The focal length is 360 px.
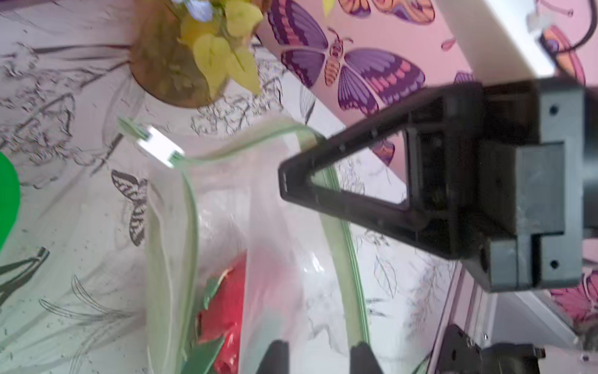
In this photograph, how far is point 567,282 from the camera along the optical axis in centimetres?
11.4

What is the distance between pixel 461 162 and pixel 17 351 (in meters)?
0.382

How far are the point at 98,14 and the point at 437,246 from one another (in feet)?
1.901

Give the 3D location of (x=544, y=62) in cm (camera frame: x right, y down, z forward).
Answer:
(8.8, -4.2, 11.9)

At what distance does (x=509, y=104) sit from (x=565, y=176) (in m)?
0.028

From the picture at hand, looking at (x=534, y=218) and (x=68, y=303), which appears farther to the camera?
(x=68, y=303)

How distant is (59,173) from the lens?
0.406 m

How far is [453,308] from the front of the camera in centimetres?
56.0

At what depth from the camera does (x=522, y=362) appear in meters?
0.378

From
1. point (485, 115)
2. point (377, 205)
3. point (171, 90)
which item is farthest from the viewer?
point (171, 90)

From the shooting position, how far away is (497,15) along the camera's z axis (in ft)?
0.405

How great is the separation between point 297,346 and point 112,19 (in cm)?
54.1

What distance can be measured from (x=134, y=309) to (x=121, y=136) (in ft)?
0.653

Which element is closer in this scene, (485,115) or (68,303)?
(485,115)

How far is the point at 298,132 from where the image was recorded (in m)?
0.164

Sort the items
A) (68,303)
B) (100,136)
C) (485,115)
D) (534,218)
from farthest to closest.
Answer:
(100,136)
(68,303)
(485,115)
(534,218)

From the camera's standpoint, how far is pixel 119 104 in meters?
0.477

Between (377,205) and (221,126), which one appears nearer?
(377,205)

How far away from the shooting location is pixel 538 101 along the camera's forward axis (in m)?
0.104

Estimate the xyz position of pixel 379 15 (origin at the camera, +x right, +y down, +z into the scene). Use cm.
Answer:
(13.2, -26.4, 56.0)

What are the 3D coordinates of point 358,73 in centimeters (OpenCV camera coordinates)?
(10.9, -19.7, 63.7)

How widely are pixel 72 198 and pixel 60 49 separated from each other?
20.6cm

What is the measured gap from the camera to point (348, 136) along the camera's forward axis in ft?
0.498
